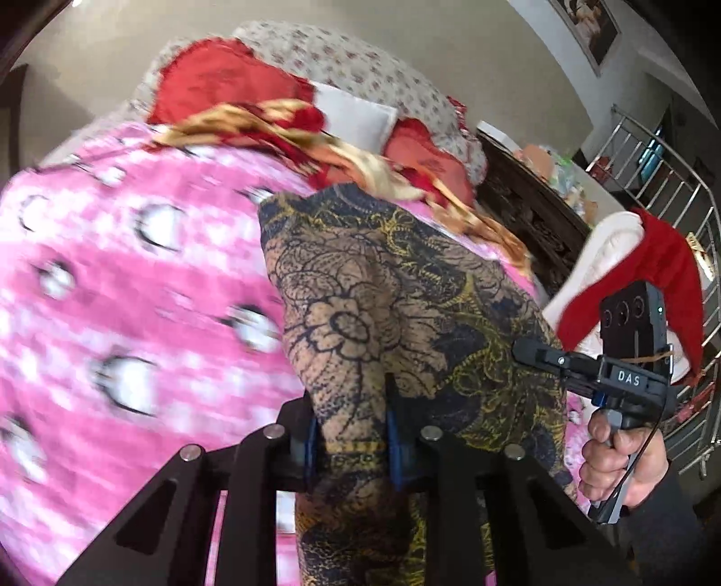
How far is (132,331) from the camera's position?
0.157 meters

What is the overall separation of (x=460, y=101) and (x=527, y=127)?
57.1 centimetres

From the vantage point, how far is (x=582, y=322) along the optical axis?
518 mm

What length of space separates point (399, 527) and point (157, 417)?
0.155 meters

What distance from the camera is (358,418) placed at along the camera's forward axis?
8.9 cm

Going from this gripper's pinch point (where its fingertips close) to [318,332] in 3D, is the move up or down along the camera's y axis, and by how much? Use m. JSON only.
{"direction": "up", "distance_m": 0.025}

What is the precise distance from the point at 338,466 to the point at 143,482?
13.5cm

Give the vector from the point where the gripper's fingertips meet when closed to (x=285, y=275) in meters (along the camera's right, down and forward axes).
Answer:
(-0.032, -0.051, 0.004)

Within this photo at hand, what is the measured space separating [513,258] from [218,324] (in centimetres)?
63.9

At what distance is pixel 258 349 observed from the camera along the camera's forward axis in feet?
0.671

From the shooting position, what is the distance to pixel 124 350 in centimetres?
14.6

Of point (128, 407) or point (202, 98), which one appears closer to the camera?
point (128, 407)

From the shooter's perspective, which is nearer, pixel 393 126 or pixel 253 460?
pixel 253 460

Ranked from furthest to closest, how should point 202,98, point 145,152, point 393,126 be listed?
point 393,126, point 202,98, point 145,152

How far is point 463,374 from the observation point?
0.138 m

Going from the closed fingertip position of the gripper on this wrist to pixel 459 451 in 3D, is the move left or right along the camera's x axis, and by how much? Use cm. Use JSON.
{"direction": "right", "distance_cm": 3.4}

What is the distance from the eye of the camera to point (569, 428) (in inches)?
14.01

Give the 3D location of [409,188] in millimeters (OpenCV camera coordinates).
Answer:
(106, -210, 443)

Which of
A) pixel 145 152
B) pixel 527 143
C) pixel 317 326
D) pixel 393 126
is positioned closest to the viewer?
pixel 317 326

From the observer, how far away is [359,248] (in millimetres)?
160

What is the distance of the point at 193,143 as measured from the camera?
0.245 meters

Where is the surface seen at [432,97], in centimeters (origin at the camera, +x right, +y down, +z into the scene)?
(30.5, -77.0, 75.6)

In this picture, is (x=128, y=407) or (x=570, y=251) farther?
(x=570, y=251)

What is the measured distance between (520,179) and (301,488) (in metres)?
1.399

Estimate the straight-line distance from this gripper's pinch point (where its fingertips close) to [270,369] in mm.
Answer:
92

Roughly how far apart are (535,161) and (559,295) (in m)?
1.087

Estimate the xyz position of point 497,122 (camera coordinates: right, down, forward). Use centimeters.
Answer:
(84.1, -105.0, 113.3)
